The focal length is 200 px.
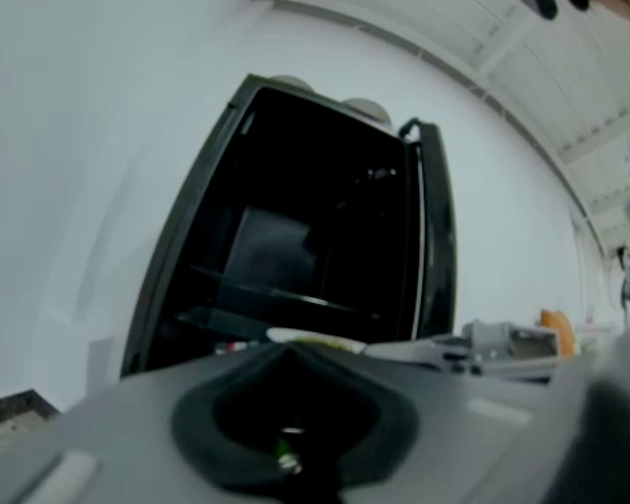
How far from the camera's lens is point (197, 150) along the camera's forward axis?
1.922 feet

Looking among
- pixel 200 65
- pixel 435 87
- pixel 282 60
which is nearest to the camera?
pixel 200 65

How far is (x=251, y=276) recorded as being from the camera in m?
0.521

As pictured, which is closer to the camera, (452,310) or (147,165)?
(452,310)

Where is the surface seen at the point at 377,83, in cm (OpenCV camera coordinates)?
(39.3, -97.0, 96.0)

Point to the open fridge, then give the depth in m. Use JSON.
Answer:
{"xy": [298, 234], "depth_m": 0.587}

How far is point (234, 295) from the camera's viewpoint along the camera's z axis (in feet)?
1.615

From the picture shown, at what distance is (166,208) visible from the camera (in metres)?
0.527

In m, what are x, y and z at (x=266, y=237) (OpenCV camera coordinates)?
(-0.135, -0.041, 0.553)

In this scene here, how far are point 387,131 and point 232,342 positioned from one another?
577mm

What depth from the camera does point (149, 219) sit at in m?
0.503

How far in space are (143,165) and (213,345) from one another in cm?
63.2

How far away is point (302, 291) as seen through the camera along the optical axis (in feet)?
1.844

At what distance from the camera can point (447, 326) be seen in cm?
24.4

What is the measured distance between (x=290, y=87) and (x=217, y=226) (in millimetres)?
302

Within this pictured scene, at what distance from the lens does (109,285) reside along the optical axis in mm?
433

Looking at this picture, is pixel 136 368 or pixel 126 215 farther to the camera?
pixel 126 215

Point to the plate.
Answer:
[317, 338]

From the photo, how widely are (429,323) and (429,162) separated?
10.31 inches
